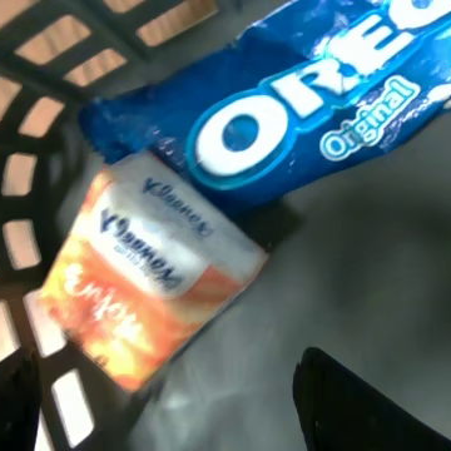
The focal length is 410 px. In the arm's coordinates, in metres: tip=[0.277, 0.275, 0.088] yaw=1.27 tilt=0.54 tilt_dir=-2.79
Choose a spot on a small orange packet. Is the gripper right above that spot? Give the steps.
Small orange packet: pixel (155, 262)
Going straight down, the gripper lands at: (194, 335)
Gap right in the image ≈ -0.009 m
Gap up in the image ≈ 0.022 m
Image right, in the arm's axes = (cos(yaw), sin(yaw)) = (cos(1.27), sin(1.27)) = (0.296, 0.955)
Image up, in the arm's axes = (-sin(yaw), cos(yaw)) = (-0.955, 0.296)
Move = gap right × image right + gap up × image up = -0.009 × (0.296, 0.955) + 0.022 × (-0.955, 0.296) = (-0.024, -0.002) m
New position = tip + move = (0.277, 0.275) + (-0.024, -0.002) = (0.253, 0.273) m
Distance to move = √((-0.024)² + (-0.002)²) = 0.024 m
Lined up (within 0.02 m)? 0.024 ≥ 0.02, so no
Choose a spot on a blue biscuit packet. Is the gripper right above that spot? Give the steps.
Blue biscuit packet: pixel (336, 75)
Going straight down, the gripper lands at: (194, 335)
Gap right in the image ≈ 0.038 m
Gap up in the image ≈ 0.079 m
Image right, in the arm's axes = (cos(yaw), sin(yaw)) = (cos(1.27), sin(1.27)) = (0.296, 0.955)
Image up, in the arm's axes = (-sin(yaw), cos(yaw)) = (-0.955, 0.296)
Move = gap right × image right + gap up × image up = 0.038 × (0.296, 0.955) + 0.079 × (-0.955, 0.296) = (-0.064, 0.060) m
New position = tip + move = (0.277, 0.275) + (-0.064, 0.060) = (0.213, 0.335) m
Distance to move = √((-0.064)² + 0.060²) = 0.088 m
Lined up (within 0.02 m)? 0.088 ≥ 0.02, so no
